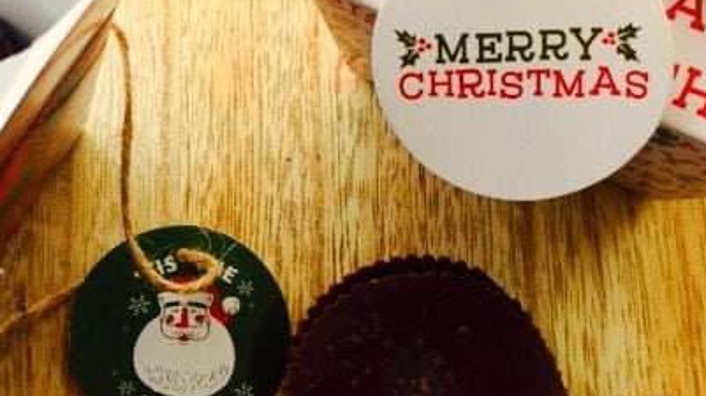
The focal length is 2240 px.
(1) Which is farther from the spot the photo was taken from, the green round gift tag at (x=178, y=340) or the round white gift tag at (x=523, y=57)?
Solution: the green round gift tag
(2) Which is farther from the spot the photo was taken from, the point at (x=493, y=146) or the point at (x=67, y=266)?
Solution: the point at (x=67, y=266)
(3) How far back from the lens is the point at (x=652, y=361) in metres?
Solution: around 0.499 meters
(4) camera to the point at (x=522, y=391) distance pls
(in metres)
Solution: around 0.474 meters
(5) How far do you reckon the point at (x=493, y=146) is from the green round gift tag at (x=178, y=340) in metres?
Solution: around 0.097 meters
